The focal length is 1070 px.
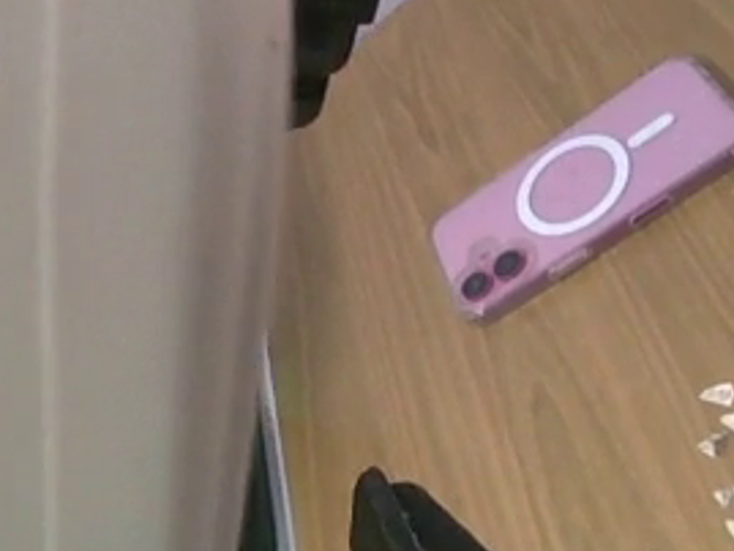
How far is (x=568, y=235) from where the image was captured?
1.626 ft

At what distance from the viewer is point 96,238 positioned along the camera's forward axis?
2.00 inches

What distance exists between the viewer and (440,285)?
0.543 m

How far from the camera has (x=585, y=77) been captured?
1.844ft

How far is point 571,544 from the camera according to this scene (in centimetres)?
42.5

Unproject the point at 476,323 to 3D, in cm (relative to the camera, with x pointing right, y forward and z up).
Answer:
(4.9, 51.3, -2.1)

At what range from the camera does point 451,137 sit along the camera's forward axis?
604mm

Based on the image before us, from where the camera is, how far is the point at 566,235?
497mm

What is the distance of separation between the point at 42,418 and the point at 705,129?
0.462 m

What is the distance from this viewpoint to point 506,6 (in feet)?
2.092

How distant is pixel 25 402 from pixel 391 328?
0.497m

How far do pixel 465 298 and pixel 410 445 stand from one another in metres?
0.072

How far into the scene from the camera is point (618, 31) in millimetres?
566

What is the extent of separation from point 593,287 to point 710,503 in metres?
0.113

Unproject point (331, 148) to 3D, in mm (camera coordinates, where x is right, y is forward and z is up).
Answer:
(-23, 671, 80)

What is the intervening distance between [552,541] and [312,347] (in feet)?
0.617

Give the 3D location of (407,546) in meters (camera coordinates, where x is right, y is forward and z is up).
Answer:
(0.003, 0.081, -0.020)
